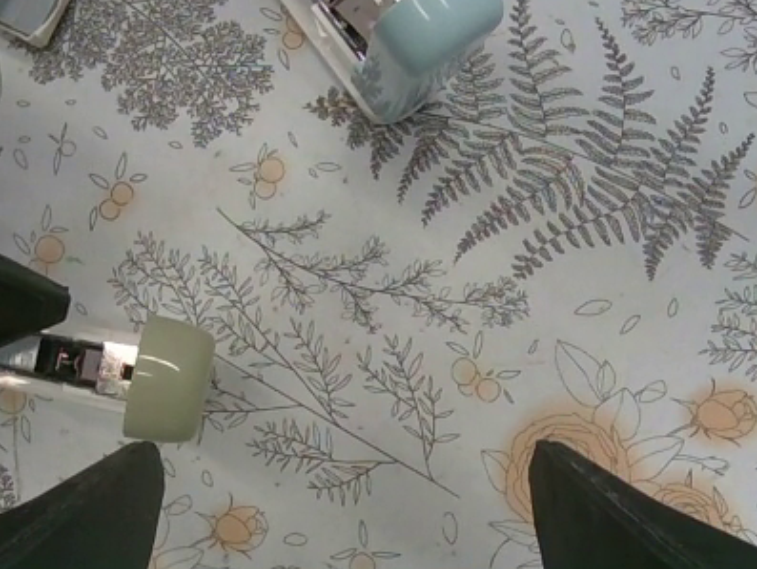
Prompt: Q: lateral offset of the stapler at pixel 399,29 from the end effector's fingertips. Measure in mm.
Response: Right by 12 millimeters.

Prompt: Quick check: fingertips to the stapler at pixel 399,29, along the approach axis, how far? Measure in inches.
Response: 3.3 inches.

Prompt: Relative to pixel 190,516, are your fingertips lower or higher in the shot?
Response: Higher.

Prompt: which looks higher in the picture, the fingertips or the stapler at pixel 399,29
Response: The stapler at pixel 399,29.

